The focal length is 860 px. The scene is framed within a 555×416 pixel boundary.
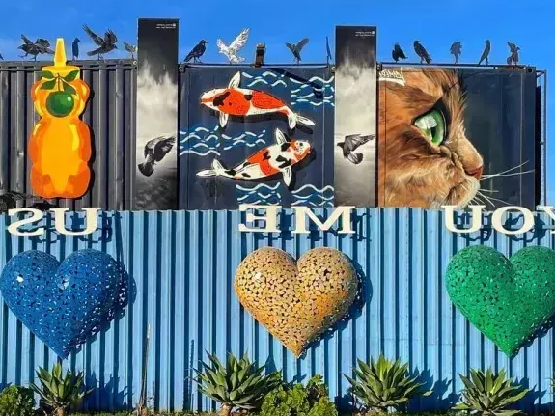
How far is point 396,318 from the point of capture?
41.7 ft

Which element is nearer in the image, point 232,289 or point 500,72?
point 232,289

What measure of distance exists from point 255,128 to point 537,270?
7.12 metres

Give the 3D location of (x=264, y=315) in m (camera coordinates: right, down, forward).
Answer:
(-0.18, 1.56, 12.51)

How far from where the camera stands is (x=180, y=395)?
12760 mm

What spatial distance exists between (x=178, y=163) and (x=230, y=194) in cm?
123

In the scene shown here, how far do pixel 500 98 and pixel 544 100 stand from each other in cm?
106

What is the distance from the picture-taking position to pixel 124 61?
58.7 feet

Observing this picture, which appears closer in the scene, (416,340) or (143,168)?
(416,340)

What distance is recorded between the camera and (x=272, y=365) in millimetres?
12711

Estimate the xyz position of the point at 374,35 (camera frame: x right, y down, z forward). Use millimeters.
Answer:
(1961, -3471, 17329)

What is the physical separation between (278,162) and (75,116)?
433cm

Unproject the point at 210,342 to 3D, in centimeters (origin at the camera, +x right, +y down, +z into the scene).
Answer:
(-100, 201, 1282)

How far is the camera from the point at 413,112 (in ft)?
57.0

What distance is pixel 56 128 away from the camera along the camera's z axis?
17938mm

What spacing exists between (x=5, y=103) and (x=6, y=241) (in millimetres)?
5963

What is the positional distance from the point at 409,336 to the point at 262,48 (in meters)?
7.11

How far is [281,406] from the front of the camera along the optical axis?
1177 centimetres

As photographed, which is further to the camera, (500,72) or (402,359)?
(500,72)

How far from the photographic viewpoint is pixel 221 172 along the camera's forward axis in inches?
690

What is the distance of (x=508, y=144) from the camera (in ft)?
56.8
